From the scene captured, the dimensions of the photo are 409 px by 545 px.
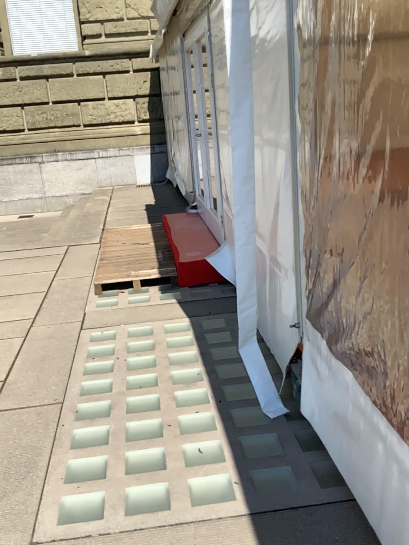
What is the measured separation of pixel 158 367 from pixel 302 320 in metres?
1.13

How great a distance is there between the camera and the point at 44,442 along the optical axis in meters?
2.89

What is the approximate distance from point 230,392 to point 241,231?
0.91 meters

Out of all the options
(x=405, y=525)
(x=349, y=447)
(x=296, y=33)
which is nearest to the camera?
(x=405, y=525)

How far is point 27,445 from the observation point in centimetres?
288

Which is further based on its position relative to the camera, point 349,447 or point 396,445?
point 349,447

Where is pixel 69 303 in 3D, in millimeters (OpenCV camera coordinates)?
(-1149, 262, 4975)

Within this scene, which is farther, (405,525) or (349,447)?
(349,447)

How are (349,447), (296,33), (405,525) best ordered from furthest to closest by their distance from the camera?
(296,33)
(349,447)
(405,525)

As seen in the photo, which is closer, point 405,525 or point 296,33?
point 405,525

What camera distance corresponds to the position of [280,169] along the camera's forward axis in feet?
9.27

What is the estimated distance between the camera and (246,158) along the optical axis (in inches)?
114

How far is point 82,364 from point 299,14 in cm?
242

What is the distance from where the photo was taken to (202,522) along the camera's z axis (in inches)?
89.5

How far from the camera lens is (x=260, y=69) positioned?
3037 millimetres

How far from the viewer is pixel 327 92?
2.53 metres

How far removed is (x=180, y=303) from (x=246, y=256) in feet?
6.19

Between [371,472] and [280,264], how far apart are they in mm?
1227

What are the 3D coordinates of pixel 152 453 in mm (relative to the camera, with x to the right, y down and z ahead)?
(-243, 843, 2748)

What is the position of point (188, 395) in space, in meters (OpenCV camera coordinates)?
(-0.09, 0.68, 3.26)

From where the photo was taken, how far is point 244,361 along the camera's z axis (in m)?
3.12

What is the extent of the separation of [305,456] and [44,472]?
3.86ft

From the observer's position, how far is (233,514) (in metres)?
2.30
